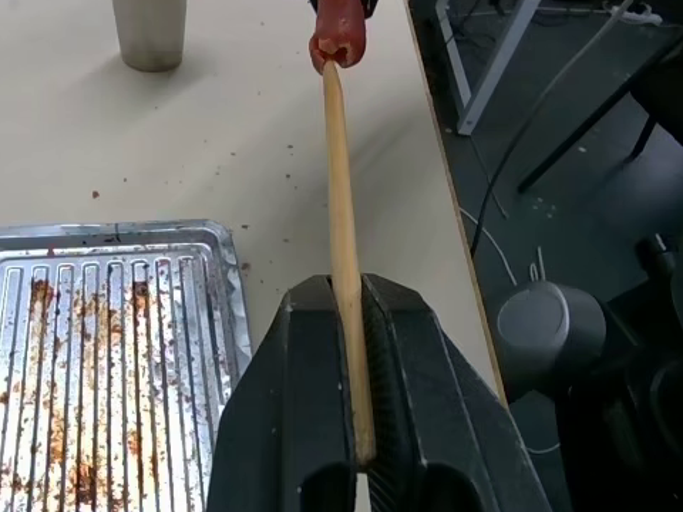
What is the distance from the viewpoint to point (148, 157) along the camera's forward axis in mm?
355

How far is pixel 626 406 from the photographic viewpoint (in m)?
0.406

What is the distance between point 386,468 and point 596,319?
1.469 ft

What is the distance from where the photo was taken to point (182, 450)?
241 mm

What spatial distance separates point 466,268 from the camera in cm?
34.9

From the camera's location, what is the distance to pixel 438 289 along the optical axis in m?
0.333

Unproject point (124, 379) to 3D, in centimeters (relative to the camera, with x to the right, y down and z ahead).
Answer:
(-10.1, 5.8, 25.5)

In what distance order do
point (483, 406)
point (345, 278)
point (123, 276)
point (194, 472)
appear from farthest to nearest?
point (123, 276) > point (194, 472) > point (345, 278) > point (483, 406)

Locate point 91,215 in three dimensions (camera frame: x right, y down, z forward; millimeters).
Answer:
(-145, -24, 315)

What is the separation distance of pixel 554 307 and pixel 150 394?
0.340m

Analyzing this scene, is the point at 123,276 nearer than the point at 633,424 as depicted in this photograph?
Yes

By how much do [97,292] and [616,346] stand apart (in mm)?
380

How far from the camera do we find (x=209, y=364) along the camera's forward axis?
267 millimetres

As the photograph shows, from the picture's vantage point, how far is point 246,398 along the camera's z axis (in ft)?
0.223

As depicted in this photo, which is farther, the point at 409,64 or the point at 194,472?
the point at 409,64

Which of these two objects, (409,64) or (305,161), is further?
(409,64)

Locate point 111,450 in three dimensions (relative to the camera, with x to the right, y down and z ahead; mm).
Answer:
(-99, 84, 234)

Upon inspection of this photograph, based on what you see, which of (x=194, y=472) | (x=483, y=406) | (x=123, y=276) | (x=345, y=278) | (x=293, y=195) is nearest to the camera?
(x=483, y=406)

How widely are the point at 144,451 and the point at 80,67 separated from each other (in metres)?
0.297

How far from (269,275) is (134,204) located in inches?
3.70

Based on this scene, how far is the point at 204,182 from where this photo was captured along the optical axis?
0.349 m

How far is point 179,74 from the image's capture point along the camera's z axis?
1.361 feet
